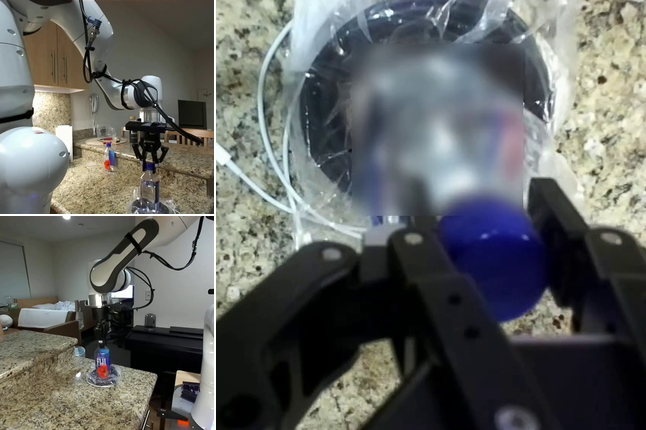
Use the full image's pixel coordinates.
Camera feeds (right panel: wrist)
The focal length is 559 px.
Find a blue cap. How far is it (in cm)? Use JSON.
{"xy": [496, 260], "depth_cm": 14.5}
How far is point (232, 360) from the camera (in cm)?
8.9
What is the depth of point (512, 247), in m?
0.14
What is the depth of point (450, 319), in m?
0.09
